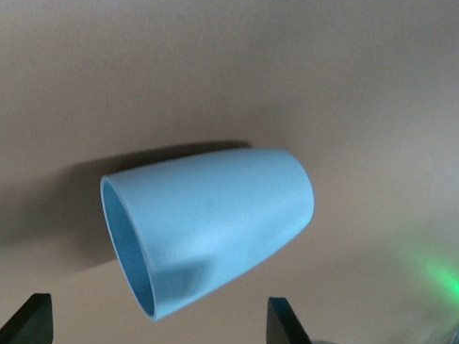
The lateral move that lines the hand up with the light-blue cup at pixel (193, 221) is 1.5 centimeters right.
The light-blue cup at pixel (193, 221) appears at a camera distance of 17.0 centimeters.
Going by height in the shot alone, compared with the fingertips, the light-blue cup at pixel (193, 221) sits higher.
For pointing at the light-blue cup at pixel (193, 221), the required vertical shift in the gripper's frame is up.
